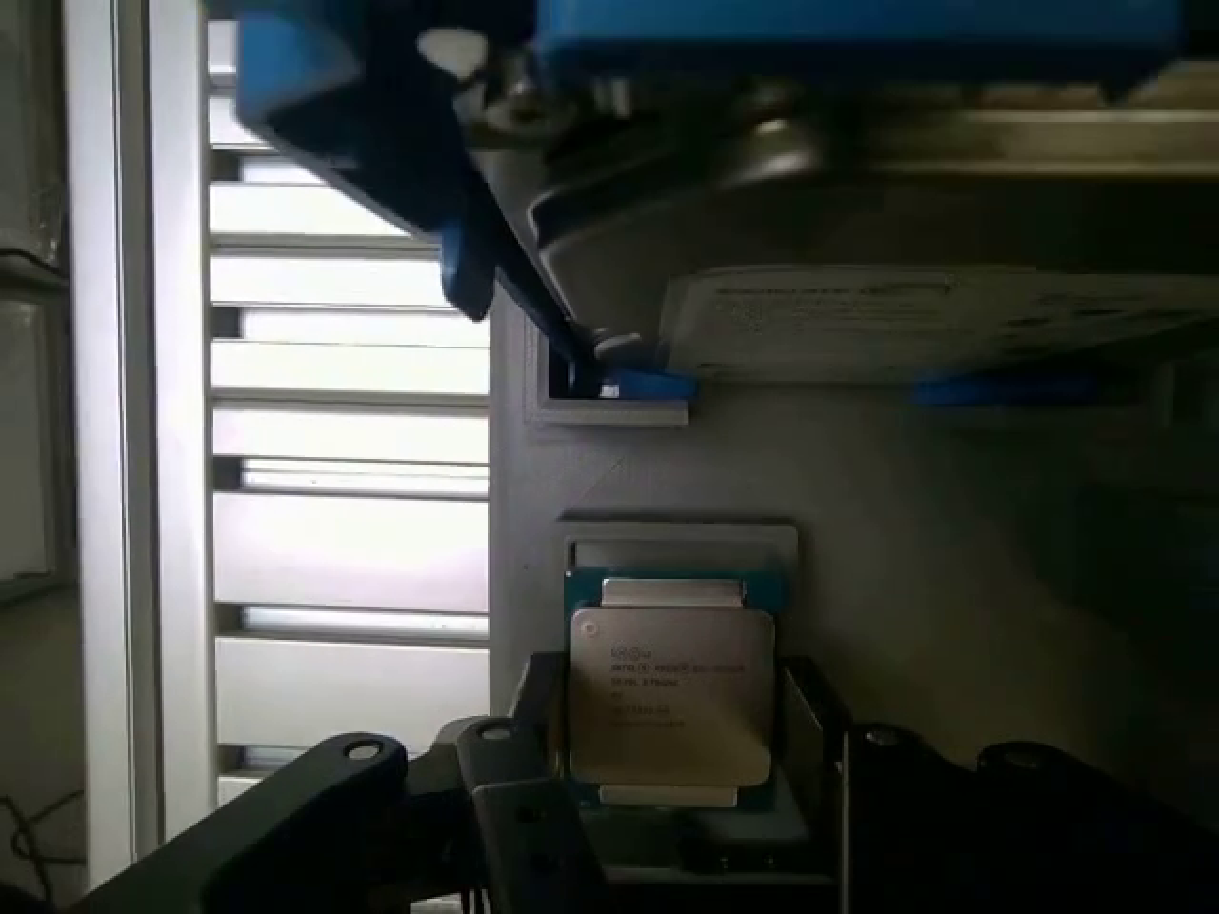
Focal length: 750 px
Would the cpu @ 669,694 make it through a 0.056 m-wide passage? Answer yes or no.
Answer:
yes
